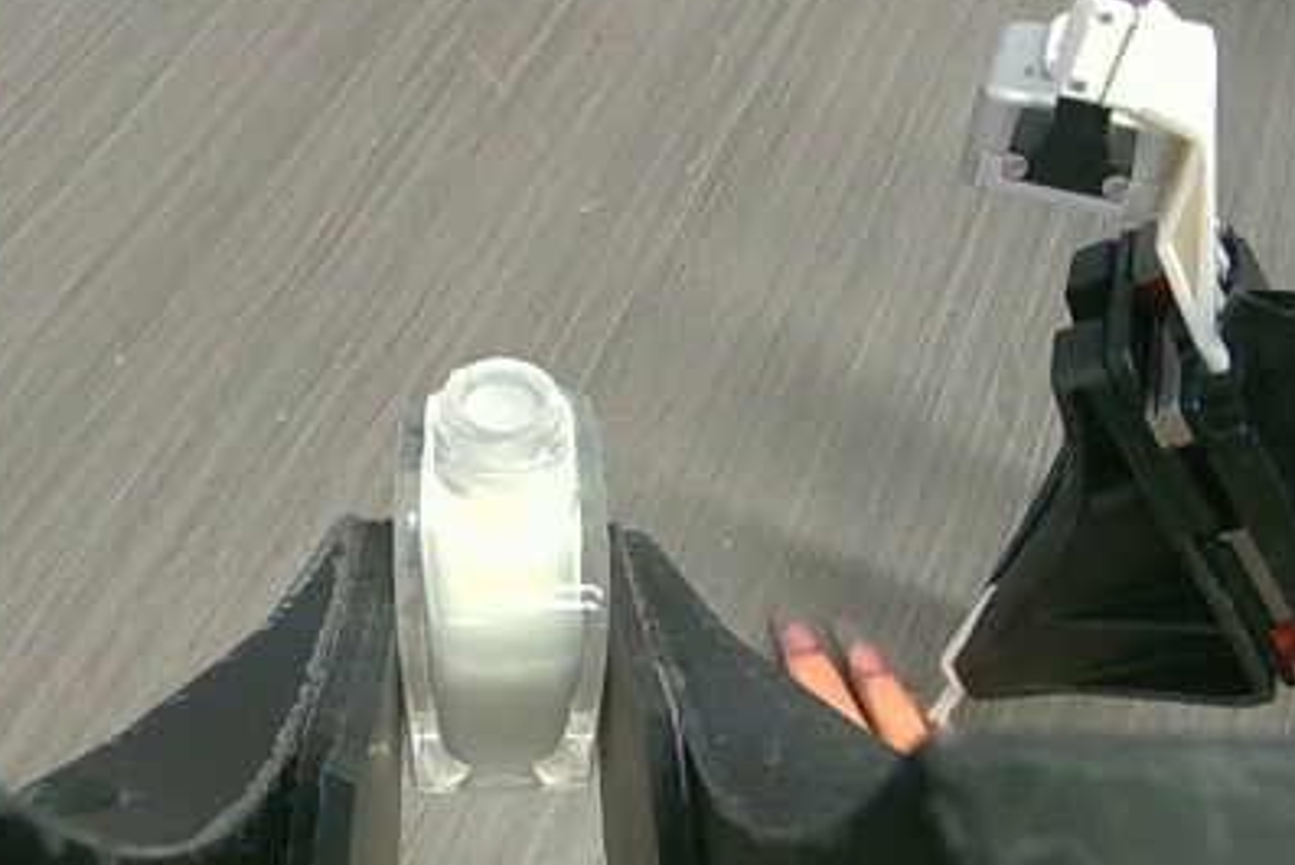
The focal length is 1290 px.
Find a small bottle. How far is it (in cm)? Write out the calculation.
Location: (503, 507)
Endpoints: (399, 576), (605, 576)
Size in the image = 605 − 399 = 206 px
Real size ≈ 1.9 cm
Depth = focal length × real size / size in the image = 1290 × 1.9 / 206 = 11.9 cm
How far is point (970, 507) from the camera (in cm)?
42.8
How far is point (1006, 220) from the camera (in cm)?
49.3
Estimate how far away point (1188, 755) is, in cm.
3.4
